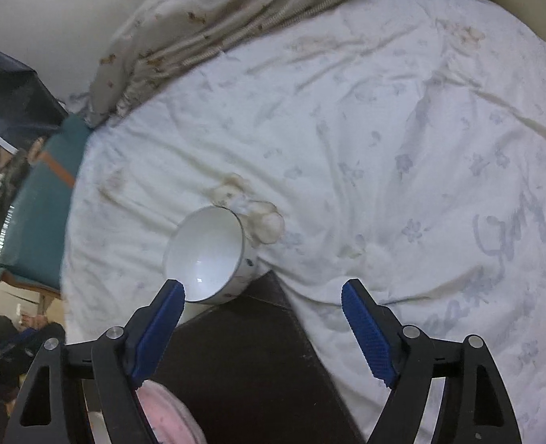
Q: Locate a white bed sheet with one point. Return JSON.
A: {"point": [412, 120]}
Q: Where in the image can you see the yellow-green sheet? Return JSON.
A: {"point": null}
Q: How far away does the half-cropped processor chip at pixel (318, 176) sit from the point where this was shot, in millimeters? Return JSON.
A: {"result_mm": null}
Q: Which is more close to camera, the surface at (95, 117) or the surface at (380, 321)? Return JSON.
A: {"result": "surface at (380, 321)"}
